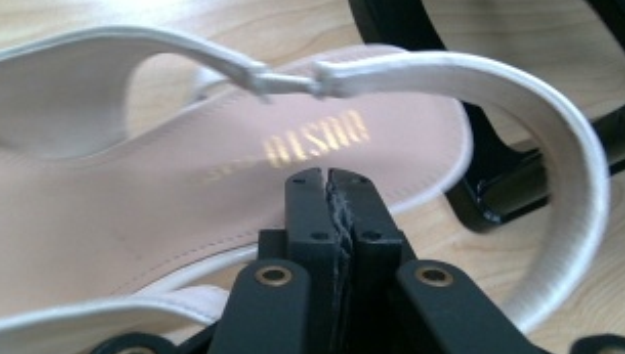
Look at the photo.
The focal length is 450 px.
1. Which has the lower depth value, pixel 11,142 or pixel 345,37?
pixel 11,142
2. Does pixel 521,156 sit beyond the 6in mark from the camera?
yes
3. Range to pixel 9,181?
5.3in
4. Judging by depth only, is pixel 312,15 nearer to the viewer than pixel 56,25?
no
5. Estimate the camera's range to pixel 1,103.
5.3in
